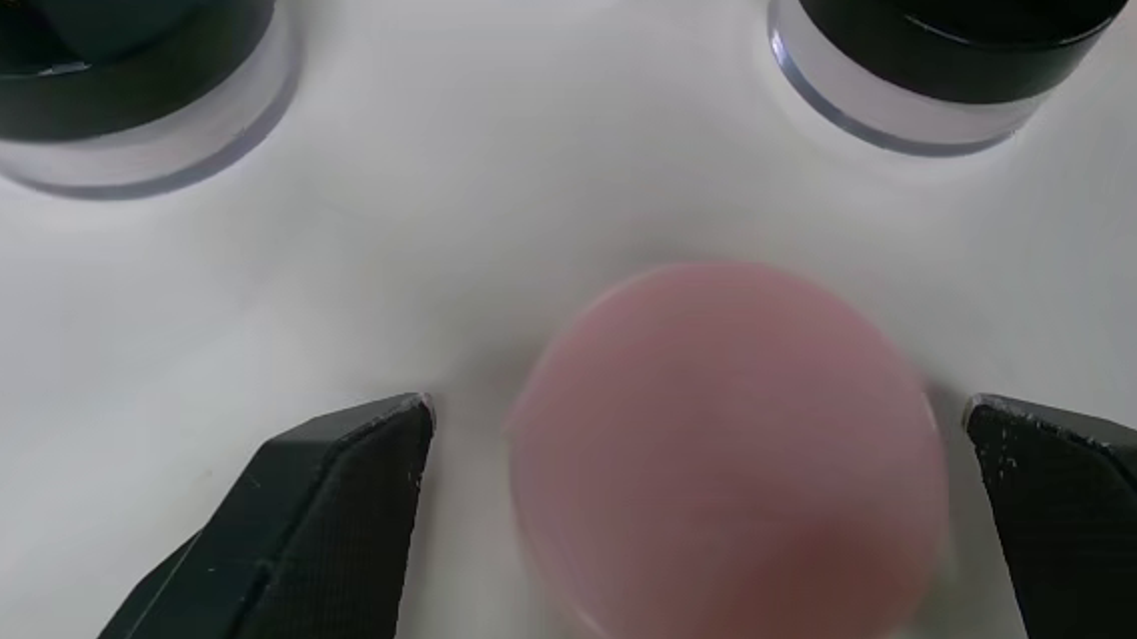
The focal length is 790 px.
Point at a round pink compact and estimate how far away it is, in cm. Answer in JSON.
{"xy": [733, 499], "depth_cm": 8.3}
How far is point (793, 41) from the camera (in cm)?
12.9
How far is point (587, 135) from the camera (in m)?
0.129
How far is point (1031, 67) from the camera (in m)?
0.113
